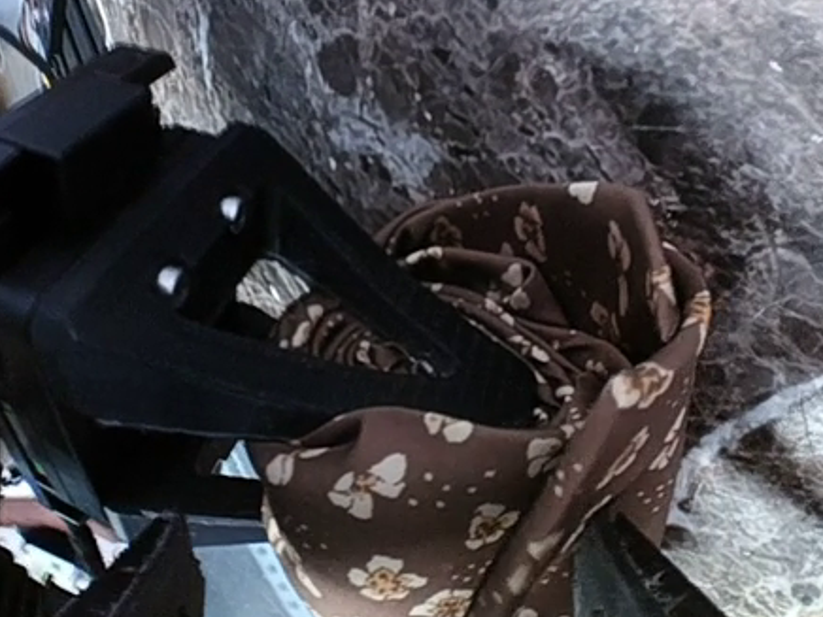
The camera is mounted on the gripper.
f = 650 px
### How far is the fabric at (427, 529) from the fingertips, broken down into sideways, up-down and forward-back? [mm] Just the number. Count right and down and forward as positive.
(5, -12, -5)

